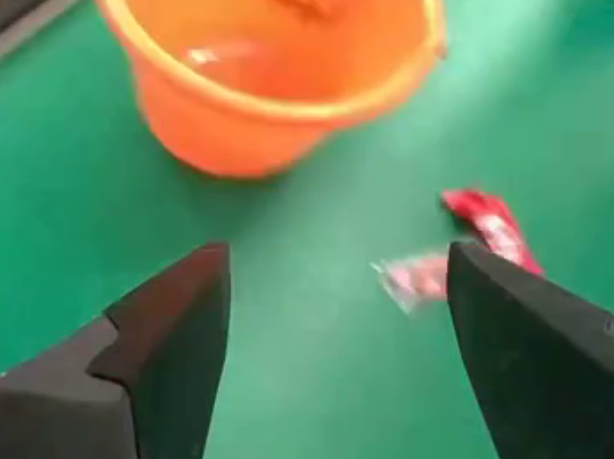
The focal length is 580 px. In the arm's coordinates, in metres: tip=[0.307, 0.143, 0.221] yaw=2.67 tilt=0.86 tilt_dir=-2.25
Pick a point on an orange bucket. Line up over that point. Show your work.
Orange bucket: at (265, 9)
Spot straight below the gripper: (214, 401)
Error right in the picture ≈ 0.011 m
Error up in the picture ≈ 0.231 m
Picture right, in the arm's axes = (cos(yaw), sin(yaw)) = (cos(2.67), sin(2.67)) = (-0.891, 0.454)
Picture up, in the arm's axes = (-sin(yaw), cos(yaw)) = (-0.454, -0.891)
Move = error right * picture right + error up * picture up = 0.011 * (-0.891, 0.454) + 0.231 * (-0.454, -0.891) = (-0.115, -0.201) m
Goal = tip + move = (0.307, 0.143) + (-0.115, -0.201) = (0.192, -0.058) m
Distance to move = sqrt((-0.115)^2 + (-0.201)^2) = 0.232 m
Lined up to begin with (within 0.02 m)? 0.232 >= 0.02, so no
